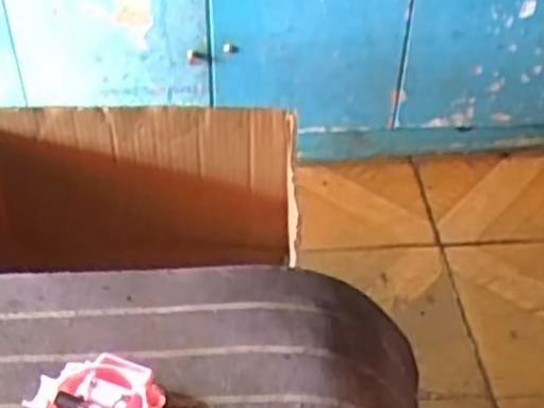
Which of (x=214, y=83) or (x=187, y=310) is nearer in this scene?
(x=187, y=310)

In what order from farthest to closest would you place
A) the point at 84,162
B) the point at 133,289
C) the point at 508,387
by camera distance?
the point at 508,387
the point at 84,162
the point at 133,289

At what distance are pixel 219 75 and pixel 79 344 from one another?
1.048 metres

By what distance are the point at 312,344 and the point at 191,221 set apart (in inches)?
22.21

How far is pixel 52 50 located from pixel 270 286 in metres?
1.047

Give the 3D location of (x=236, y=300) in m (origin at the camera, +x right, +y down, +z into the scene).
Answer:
(-0.017, 0.045, 0.358)

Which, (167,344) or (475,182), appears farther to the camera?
(475,182)

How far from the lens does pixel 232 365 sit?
1.085ft

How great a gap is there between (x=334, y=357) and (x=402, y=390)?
0.157 ft

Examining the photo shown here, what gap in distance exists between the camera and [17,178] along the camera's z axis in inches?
32.79

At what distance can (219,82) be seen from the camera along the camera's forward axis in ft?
4.463

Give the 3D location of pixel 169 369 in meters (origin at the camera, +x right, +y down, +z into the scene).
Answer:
(-0.044, 0.071, 0.330)

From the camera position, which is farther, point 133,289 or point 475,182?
point 475,182

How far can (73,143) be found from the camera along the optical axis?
802 mm

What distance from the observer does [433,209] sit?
4.675 ft

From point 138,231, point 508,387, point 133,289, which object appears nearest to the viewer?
point 133,289

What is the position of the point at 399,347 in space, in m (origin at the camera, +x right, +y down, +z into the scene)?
(0.063, 0.071, 0.394)

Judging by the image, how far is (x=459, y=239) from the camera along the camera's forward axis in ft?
4.498

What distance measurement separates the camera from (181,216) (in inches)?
34.93

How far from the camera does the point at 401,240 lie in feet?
4.495

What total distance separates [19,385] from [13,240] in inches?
23.64

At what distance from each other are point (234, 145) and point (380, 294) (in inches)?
21.55

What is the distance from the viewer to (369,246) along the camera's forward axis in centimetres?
135.4
